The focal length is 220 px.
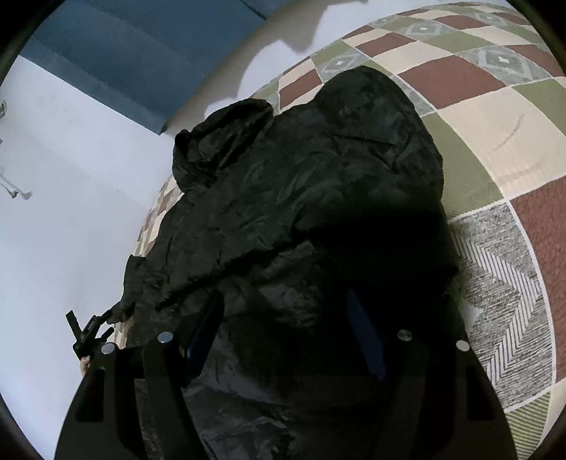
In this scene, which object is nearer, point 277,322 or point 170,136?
point 277,322

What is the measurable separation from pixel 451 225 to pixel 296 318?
0.351 ft

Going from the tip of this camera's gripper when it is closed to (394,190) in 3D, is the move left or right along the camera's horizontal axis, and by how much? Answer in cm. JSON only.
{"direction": "right", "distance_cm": 5.7}

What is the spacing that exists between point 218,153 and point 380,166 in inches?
11.50

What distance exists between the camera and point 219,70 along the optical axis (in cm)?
53.2

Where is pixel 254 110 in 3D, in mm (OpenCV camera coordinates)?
(-51, -208, 308)

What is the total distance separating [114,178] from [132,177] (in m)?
0.141

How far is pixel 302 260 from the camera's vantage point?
0.136 meters

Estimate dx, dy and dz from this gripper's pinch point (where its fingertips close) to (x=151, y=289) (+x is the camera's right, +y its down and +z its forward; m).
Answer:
(-0.236, 0.054, 0.193)

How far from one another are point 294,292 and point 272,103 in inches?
15.99

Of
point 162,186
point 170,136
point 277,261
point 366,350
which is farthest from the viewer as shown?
point 162,186

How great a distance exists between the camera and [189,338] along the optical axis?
2.93 inches

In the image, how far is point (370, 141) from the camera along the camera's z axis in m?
0.132

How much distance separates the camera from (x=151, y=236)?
2.091 ft

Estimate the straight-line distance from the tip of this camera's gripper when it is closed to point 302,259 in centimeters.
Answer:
2.6

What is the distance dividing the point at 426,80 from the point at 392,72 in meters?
0.061

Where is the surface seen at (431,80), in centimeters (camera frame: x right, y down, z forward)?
(15.2, -16.4, 14.1)

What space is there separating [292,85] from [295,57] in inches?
11.22

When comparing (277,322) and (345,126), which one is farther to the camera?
(345,126)

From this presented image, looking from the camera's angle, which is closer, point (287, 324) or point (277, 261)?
point (287, 324)

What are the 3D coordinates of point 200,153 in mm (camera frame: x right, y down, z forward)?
(-154, -155, 355)

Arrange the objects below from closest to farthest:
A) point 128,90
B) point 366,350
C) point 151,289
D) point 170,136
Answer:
point 366,350, point 151,289, point 128,90, point 170,136

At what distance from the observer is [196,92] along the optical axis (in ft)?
1.936

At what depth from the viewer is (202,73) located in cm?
45.9

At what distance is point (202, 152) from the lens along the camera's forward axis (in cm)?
35.2

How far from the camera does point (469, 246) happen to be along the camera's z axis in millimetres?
85

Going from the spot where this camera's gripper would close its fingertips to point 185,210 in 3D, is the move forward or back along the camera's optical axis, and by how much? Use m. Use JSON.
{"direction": "forward", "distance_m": 0.241}
